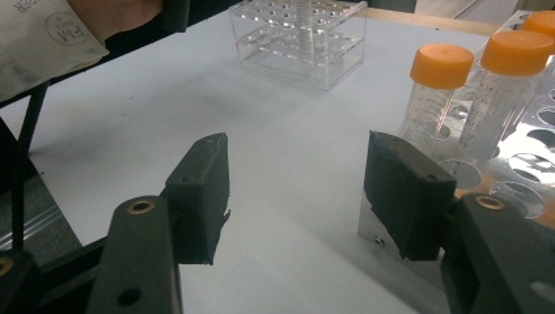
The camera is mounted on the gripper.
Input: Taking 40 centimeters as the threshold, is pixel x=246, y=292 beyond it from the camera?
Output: Nope.
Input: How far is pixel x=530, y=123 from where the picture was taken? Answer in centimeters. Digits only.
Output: 15.1
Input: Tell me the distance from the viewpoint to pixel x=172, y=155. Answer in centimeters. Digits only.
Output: 28.5
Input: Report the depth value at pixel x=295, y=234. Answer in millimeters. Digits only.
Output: 206
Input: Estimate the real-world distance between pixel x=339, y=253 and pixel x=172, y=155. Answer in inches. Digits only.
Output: 7.4
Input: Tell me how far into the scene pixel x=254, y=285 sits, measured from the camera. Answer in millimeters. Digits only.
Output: 183
